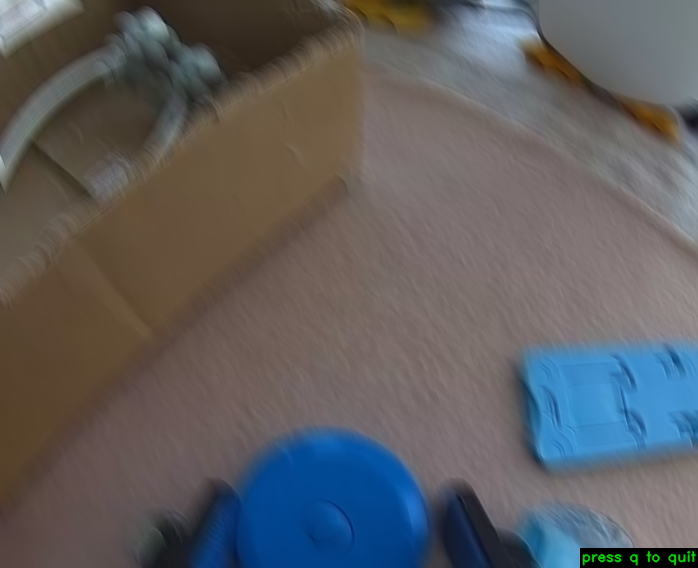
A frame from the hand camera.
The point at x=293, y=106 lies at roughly five inches from the camera.
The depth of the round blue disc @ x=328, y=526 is four inches.
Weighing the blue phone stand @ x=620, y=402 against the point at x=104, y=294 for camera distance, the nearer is the point at x=104, y=294.
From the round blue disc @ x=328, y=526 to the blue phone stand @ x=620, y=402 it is four inches.
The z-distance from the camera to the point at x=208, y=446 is five inches.
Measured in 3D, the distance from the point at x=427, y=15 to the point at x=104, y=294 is eleven inches.
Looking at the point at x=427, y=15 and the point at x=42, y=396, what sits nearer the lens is the point at x=42, y=396.
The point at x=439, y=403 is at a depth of five inches.
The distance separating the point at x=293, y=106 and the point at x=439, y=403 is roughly four inches.
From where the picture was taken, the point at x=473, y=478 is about five inches away.
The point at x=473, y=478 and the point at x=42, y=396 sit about five inches from each other.
